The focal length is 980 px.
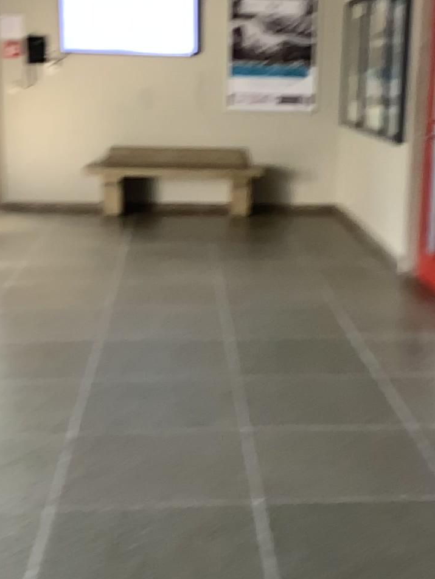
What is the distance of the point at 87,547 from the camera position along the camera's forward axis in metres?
2.99

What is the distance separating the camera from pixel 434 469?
11.7 ft

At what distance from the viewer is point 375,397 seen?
437 centimetres

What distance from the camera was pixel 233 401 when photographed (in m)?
4.32

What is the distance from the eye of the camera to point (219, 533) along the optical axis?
308 cm

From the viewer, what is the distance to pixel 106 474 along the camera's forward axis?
3542 millimetres

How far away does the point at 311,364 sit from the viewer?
4.83m
